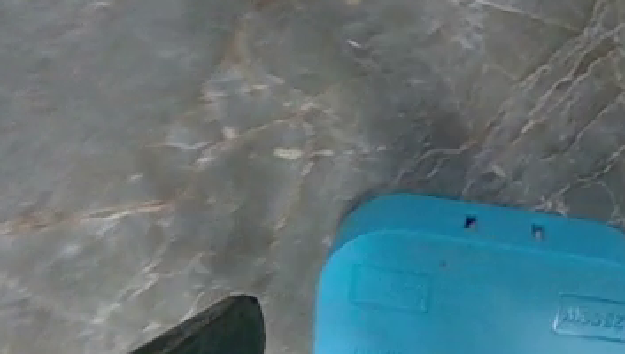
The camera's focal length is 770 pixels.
Using depth, how far is the spot at (411, 144) from the spot at (572, 298)?
Answer: 41 mm.
Measured from the camera, is the spot at (540, 277) farther than the spot at (48, 156)?
Answer: No.
Let me know the depth of the spot at (411, 144).
Answer: 144 mm.
What distance is the spot at (285, 342) from the camera at?
Answer: 168 mm.
